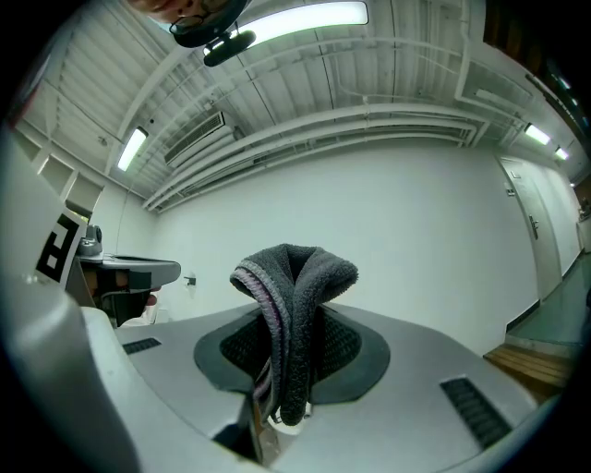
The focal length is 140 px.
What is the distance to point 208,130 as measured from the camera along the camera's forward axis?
1.170 meters

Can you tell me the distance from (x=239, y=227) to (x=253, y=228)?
203 mm

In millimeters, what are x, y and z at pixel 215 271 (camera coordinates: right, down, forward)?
(-939, 438, 1454)

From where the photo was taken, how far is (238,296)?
1271 mm

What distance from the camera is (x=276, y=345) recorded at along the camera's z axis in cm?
7.2

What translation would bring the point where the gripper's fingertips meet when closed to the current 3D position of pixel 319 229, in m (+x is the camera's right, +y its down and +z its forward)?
(0.221, -0.089, 1.142)

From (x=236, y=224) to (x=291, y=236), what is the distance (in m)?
0.718

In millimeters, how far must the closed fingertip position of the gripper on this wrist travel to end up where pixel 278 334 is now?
36

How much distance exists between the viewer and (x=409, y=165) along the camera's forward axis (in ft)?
3.831

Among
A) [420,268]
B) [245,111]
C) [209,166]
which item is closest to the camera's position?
[420,268]

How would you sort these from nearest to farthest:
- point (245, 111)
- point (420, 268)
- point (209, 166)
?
point (420, 268) < point (245, 111) < point (209, 166)

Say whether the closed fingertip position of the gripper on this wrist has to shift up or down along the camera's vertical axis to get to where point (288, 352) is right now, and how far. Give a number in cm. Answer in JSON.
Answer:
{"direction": "down", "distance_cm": 2.3}

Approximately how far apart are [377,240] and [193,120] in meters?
2.432

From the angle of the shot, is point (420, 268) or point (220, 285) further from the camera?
point (220, 285)

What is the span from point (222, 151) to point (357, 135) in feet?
5.091

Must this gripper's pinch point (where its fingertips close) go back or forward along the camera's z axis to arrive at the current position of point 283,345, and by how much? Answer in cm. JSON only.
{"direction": "back", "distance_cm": 3.4}

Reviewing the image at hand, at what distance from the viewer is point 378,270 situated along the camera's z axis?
98.7 cm

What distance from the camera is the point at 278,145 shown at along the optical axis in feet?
4.411

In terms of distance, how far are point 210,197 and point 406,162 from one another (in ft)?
8.799

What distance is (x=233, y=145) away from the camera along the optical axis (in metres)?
1.315

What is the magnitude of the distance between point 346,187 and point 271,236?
911 mm

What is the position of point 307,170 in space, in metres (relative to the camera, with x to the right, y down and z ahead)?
(0.133, -0.729, 1.520)

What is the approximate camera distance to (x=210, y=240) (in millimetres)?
1636

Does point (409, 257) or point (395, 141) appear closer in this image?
point (409, 257)

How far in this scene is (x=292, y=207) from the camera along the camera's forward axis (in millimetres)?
1418

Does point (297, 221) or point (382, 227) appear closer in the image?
point (382, 227)

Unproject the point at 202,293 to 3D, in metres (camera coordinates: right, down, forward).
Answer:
(-1.129, 0.722, 1.413)
